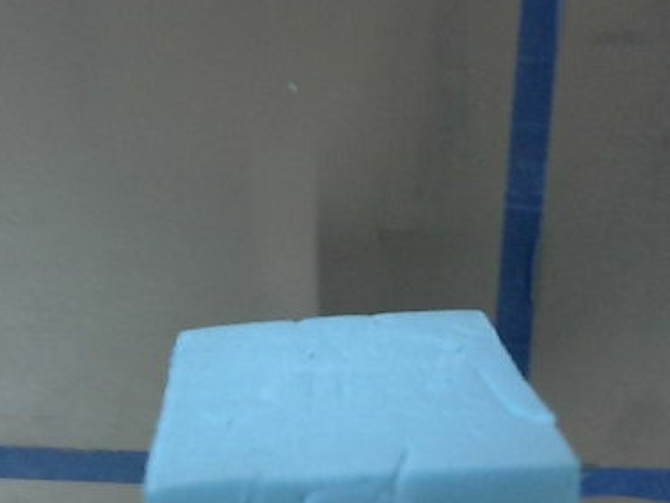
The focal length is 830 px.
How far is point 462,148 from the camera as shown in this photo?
21.4cm

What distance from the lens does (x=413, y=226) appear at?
0.218 meters

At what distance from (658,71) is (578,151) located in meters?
0.027

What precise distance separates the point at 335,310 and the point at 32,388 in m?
0.086

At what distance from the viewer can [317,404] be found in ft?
0.423

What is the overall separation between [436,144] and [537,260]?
41 millimetres

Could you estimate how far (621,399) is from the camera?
0.231m

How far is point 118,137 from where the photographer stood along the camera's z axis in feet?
0.689

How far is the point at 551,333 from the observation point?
0.741 feet

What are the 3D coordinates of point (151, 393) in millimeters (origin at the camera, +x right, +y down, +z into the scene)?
(-50, 39, 225)

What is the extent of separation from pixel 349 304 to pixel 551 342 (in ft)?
0.183

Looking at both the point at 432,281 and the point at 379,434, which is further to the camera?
the point at 432,281

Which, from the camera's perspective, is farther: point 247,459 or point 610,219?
point 610,219

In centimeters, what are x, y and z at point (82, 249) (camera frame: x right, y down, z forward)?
(-6.7, 0.0, 21.6)

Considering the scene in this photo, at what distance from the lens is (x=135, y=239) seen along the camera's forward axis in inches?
8.49

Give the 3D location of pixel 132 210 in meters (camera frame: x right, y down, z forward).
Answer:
(-0.053, -0.011, 0.214)

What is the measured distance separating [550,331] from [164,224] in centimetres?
10.7

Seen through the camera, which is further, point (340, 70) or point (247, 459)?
point (340, 70)

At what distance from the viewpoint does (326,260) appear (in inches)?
8.63

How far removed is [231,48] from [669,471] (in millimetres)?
167

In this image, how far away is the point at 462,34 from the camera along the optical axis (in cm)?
20.8
